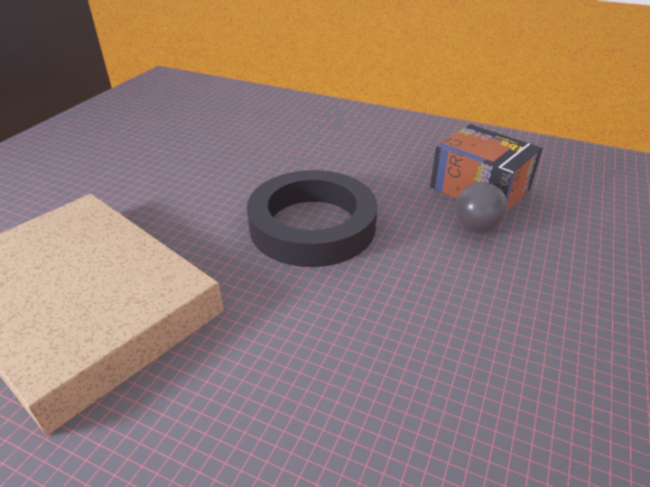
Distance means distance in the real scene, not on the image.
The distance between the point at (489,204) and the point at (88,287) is 12.1 inches.
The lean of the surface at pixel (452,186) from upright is 0 degrees.
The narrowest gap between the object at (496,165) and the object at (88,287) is 9.5 inches.
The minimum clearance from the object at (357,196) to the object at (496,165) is 2.9 inches.
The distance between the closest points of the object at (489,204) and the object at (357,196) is 2.6 inches.
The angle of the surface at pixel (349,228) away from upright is 90 degrees.
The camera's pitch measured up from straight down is 51 degrees.
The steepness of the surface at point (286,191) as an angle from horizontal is 90 degrees.
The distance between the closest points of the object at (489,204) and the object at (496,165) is 0.3 inches.
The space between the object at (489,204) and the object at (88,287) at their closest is 8.2 inches.
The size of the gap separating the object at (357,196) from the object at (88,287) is 2.5 inches.
